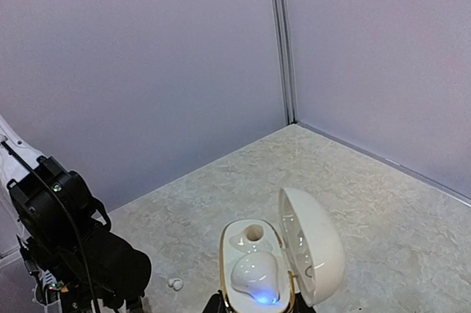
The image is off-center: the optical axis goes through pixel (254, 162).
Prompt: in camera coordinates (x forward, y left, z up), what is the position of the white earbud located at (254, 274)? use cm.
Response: (7.7, 0.0, -3.3)

